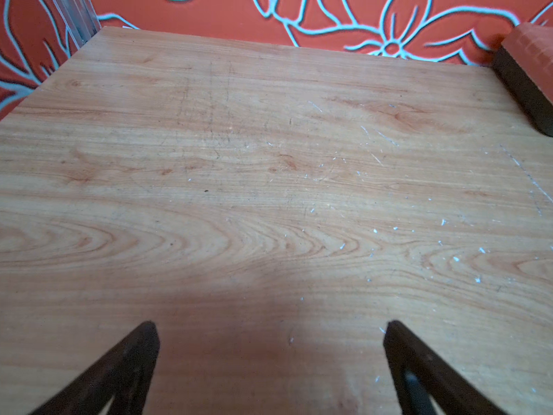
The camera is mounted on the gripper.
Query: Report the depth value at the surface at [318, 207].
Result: 0.201 m
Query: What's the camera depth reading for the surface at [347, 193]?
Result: 0.213 m
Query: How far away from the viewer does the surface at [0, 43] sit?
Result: 0.261 m
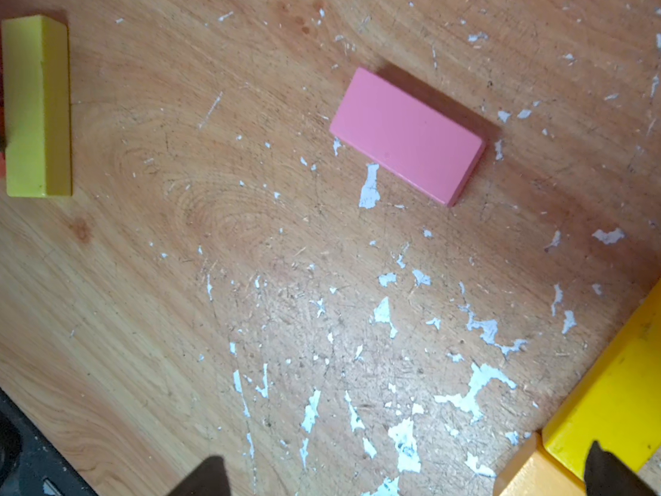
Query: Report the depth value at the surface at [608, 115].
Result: 0.139 m
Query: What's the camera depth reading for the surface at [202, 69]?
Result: 0.220 m
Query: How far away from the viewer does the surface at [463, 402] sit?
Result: 0.169 m
